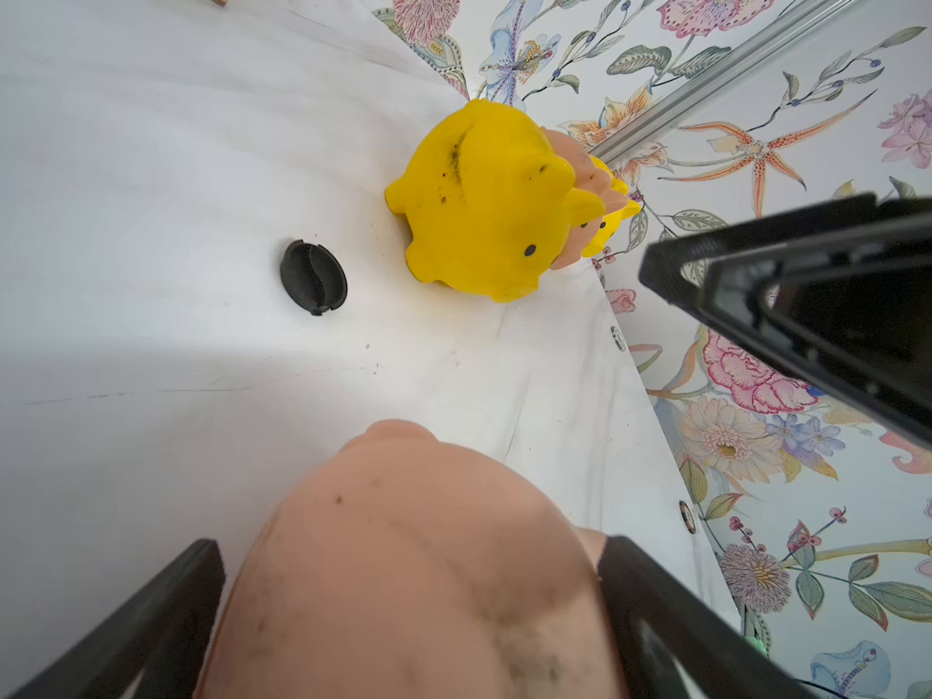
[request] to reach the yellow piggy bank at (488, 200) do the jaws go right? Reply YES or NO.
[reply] YES
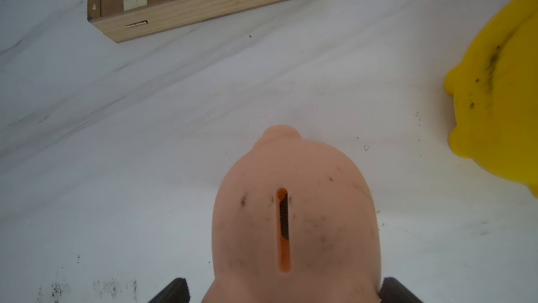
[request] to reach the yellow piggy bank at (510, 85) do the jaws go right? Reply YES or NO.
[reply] YES
